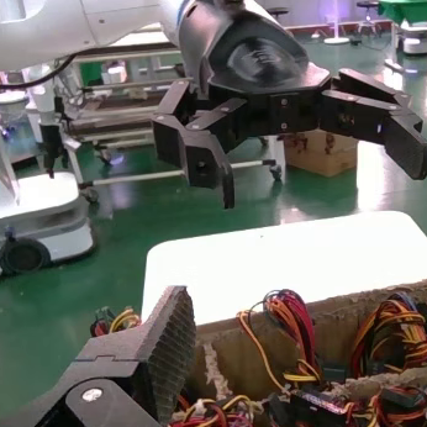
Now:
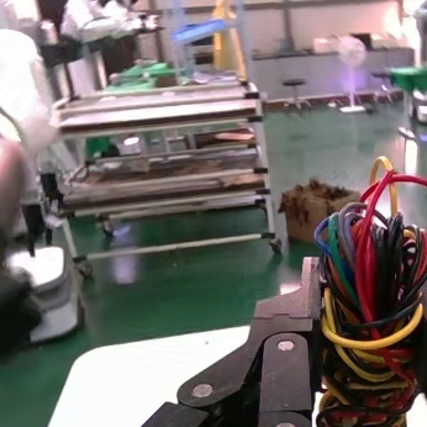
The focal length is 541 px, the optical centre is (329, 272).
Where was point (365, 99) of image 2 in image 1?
[350, 30]
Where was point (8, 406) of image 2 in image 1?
[37, 319]
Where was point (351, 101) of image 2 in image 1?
[335, 32]
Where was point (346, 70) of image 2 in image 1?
[330, 0]
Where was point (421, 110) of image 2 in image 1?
[407, 41]
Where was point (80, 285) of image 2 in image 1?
[88, 210]
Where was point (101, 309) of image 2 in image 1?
[110, 232]
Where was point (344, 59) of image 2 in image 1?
out of view
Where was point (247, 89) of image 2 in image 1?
hidden
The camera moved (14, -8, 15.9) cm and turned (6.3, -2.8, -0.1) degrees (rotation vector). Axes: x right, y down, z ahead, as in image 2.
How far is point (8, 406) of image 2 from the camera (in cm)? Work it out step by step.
Same point in image 1: (37, 319)
Lens distortion: too large to triangulate
Estimated depth ~ 199.4 cm
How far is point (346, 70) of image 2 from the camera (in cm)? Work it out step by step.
Same point in image 1: (330, 0)
Lens distortion: small
Without the rotation = (330, 0) rotated by (-6.3, 2.8, 0.1) degrees = (356, 71)
Disparity in x = 356 - 346 = 10 px
Pixels from centre = 356 - 329 = 27 px
Depth = (focal length * move right - pixels from centre * move ahead) / disparity = (541 * 14 - 27 * 15.9) / 10 = (7574 - 429.3) / 10 = 7144.7 / 10 = 714.5 cm
